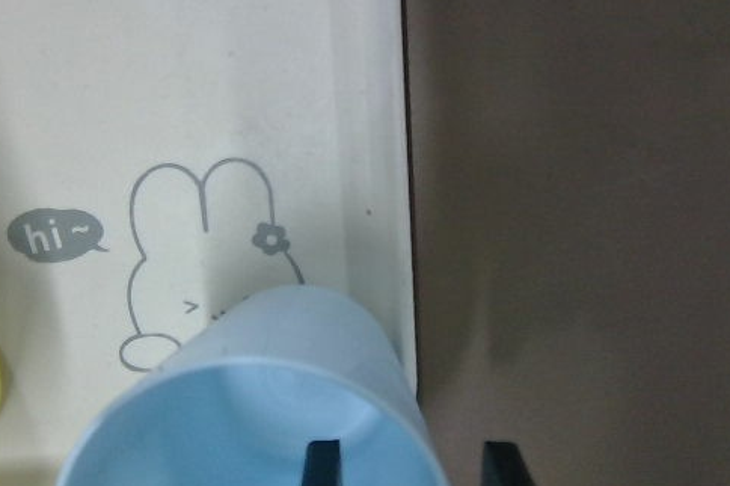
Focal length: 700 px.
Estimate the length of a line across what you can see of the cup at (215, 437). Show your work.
Real size ~ 6.3 cm
Edges: (84, 437), (428, 438)
Apparent size = sqrt((428 - 84)**2 + (438 - 437)**2) = 344 px
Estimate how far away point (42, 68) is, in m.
0.19
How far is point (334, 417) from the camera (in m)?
0.21
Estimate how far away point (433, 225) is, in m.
0.20
